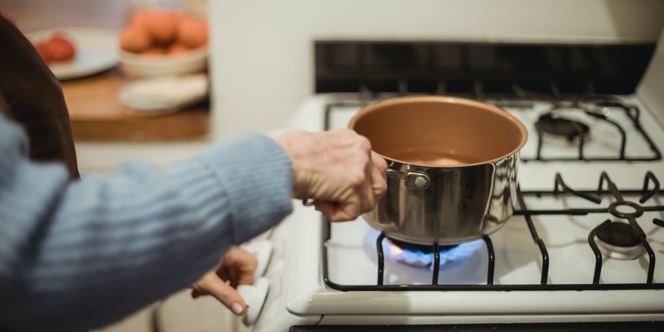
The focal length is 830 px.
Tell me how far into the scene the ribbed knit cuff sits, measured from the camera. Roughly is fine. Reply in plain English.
Approximately 862 millimeters.

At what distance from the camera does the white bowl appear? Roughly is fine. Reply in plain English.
1517 millimeters or so.

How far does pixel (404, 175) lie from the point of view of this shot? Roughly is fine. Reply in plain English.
I'd estimate 981 millimeters.

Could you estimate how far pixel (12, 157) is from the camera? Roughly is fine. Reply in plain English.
Roughly 793 millimeters.

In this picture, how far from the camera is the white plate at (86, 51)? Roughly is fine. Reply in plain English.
Close to 1637 millimeters.

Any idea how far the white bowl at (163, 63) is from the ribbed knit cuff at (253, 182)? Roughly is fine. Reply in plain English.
Looks like 722 millimeters.

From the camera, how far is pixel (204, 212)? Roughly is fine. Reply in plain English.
Looks like 839 millimeters.

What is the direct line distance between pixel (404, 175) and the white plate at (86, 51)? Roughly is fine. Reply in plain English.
approx 900 millimeters

